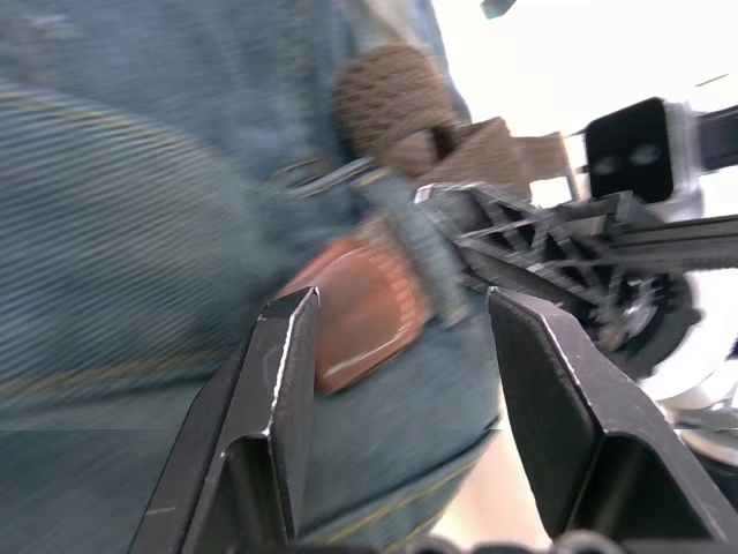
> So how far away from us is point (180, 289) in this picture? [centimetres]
Around 8.4cm.
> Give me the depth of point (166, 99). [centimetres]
Its depth is about 10.0cm.
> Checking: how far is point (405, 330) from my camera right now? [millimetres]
It's 108mm away.
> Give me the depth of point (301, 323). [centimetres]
Around 7.7cm.
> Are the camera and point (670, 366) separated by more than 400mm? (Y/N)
N
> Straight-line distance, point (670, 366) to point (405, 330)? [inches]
That's roughly 4.9in.
